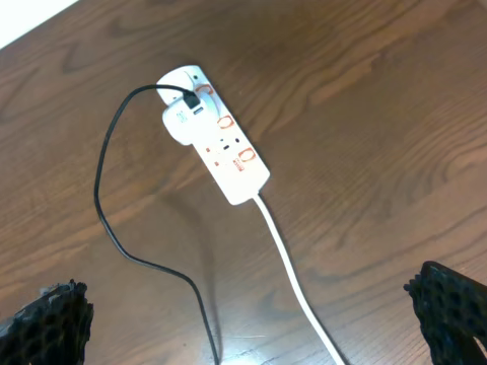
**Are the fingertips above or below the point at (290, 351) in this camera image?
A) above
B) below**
A

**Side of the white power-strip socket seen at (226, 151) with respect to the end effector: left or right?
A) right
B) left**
B

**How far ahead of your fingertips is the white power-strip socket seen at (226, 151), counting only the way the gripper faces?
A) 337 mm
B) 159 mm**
A

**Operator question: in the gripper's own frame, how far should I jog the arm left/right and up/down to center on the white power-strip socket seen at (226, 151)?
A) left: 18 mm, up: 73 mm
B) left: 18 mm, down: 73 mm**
B

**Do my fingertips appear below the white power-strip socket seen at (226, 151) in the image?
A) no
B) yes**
B

